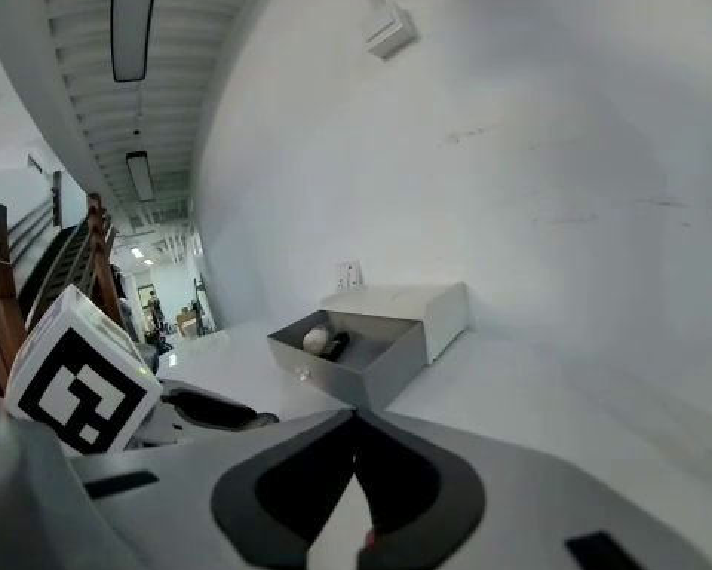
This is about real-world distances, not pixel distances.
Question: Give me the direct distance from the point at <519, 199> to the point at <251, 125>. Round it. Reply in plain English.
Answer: Straight-line distance, the point at <519, 199> to the point at <251, 125>: 1.03 metres.

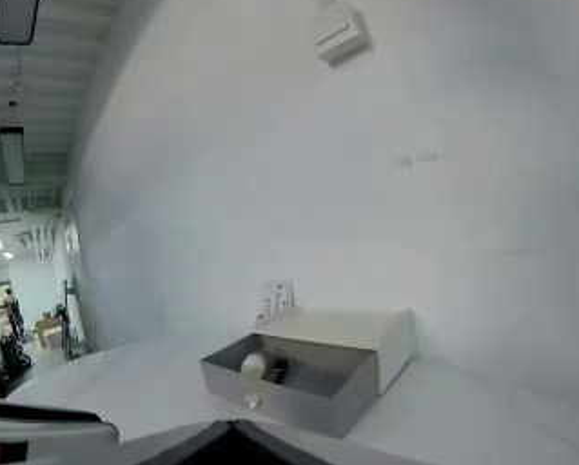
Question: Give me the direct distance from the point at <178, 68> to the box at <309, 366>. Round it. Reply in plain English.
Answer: Straight-line distance, the point at <178, 68> to the box at <309, 366>: 0.99 metres.

